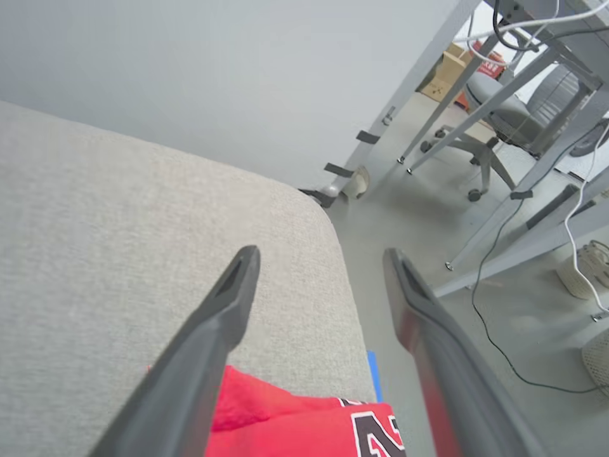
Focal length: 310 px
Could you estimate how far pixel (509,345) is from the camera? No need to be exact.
about 95 cm
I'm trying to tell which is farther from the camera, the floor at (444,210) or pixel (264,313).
the floor at (444,210)
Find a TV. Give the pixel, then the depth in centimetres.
not visible
